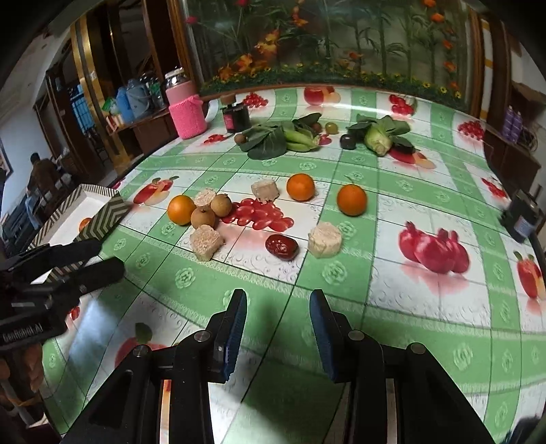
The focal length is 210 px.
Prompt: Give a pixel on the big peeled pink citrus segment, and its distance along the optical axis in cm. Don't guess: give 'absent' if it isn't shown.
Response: absent

Prompt: Find the loose red date. Give the pixel, then the depth in cm. Don't guess: give 'absent' if it isn't shown.
Response: [282, 247], 17.1 cm

